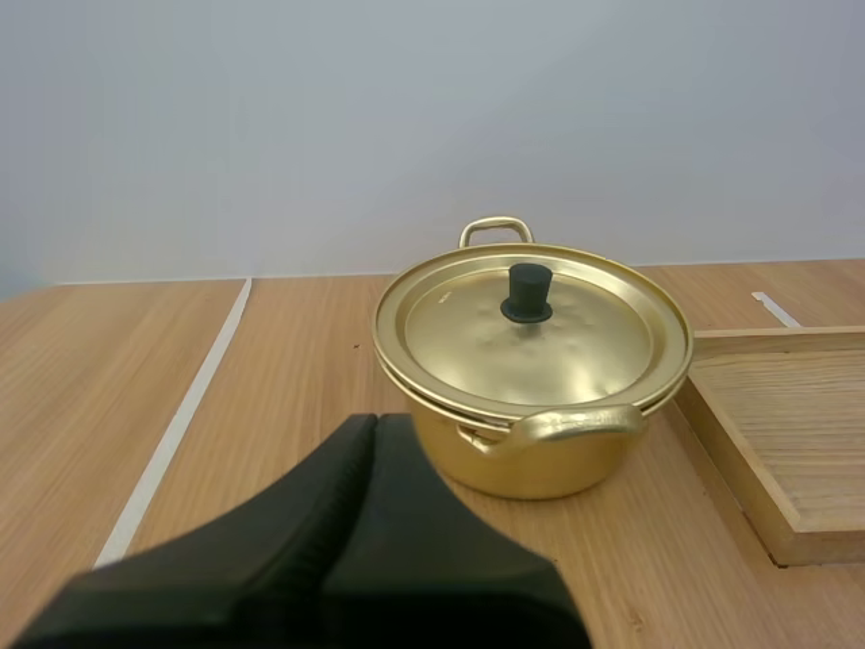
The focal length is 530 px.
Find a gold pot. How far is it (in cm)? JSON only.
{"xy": [533, 354], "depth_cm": 25.7}
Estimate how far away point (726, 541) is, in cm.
25.3
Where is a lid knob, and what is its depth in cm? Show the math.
Pixel: (523, 307)
Endpoints: (527, 264), (527, 322)
Span in the image = 322 - 264 = 58 px
Actual span ≈ 3.1 cm
Depth = focal length · actual span / span in the image = 530 · 3.1 / 58 = 28.3 cm
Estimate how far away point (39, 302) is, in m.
0.458
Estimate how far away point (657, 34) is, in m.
0.399
